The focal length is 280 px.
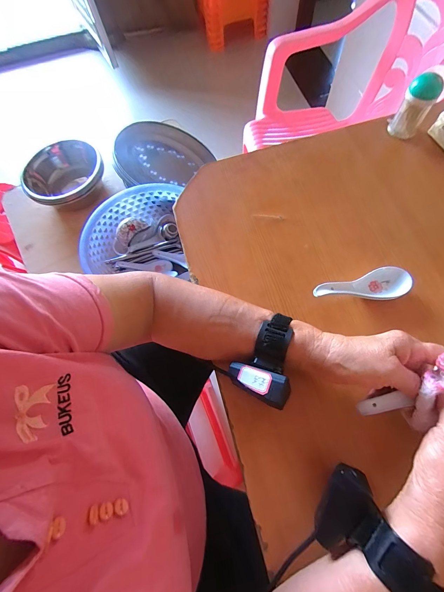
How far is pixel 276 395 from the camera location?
0.290 meters

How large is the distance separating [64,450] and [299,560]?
25.3cm

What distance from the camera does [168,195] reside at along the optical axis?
67.9cm

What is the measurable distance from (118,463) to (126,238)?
1.685 ft

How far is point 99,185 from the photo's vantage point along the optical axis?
80.8 cm

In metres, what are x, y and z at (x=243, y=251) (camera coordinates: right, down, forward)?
(0.033, -0.070, 0.429)

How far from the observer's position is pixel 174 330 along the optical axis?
0.335m

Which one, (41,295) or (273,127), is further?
(273,127)

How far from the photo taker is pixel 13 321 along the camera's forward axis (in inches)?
8.14

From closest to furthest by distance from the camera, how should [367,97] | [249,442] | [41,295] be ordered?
[41,295], [249,442], [367,97]

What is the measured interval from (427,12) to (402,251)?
31.13 inches

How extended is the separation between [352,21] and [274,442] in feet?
3.781

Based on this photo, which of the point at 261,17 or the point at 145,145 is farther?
the point at 261,17

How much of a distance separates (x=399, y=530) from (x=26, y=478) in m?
0.287

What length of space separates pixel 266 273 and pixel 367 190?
0.230 m

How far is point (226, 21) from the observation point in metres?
1.754

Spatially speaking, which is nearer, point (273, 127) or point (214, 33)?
point (273, 127)

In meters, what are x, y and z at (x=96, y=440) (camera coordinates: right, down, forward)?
(-0.104, 0.120, 0.227)

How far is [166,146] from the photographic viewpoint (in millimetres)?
775

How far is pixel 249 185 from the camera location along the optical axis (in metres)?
0.471

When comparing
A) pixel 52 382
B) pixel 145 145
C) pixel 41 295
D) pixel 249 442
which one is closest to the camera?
pixel 52 382

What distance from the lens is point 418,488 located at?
0.233 m

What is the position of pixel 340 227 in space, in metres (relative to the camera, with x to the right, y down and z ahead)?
(0.187, -0.108, 0.434)
